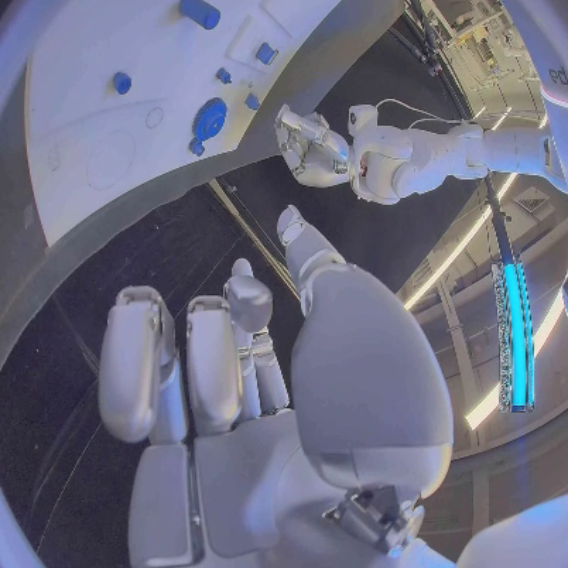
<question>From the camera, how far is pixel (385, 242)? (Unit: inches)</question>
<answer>Estimated at 45.7 inches.</answer>
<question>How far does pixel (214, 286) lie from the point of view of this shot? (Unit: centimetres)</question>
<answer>Close to 86.3 centimetres.</answer>
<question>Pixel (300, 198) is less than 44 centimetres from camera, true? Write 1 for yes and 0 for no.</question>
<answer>0</answer>
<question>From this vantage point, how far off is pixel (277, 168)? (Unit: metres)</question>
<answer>I'd say 1.052 metres.</answer>
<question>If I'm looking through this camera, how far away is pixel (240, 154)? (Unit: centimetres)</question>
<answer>About 46.9 centimetres from the camera.</answer>
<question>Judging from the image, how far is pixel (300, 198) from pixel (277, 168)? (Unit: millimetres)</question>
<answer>roughly 195 millimetres</answer>
